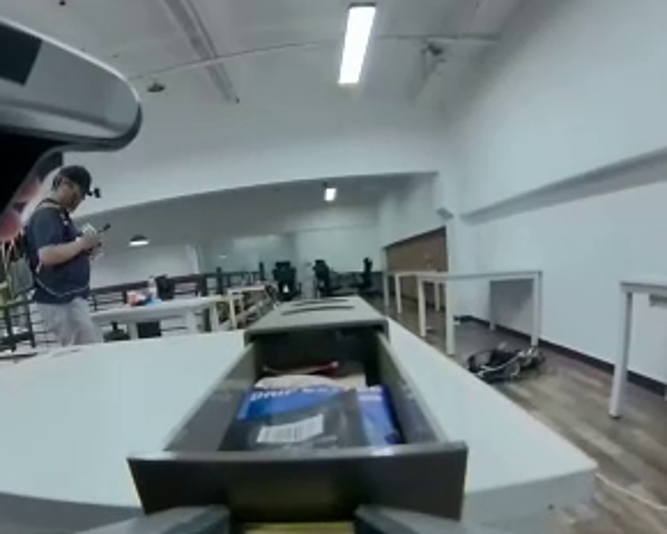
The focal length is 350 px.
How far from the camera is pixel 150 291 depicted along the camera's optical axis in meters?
2.48

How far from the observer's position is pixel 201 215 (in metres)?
5.49

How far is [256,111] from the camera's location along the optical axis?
4.60 m

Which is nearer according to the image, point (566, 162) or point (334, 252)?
point (566, 162)

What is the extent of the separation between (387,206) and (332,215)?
993 millimetres

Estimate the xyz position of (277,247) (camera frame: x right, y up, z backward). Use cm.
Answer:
(-98.0, 35.5, -610.5)

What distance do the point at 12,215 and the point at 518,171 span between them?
144.64 inches

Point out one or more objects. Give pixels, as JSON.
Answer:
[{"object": "drawer", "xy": [293, 479]}, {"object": "person", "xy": [65, 238]}]

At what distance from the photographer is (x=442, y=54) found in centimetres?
322.2

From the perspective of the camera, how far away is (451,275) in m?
3.04

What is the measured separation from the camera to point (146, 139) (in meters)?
4.52

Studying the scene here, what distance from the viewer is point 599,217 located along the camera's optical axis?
2.28m

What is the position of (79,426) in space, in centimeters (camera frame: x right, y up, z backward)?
(-21.9, -13.1, -23.1)

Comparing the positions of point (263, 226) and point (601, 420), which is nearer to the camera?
point (601, 420)

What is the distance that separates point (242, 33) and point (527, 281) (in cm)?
376.0

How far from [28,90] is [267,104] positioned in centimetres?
507.3

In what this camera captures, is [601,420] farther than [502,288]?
No

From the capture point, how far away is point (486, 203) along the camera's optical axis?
150.78 inches
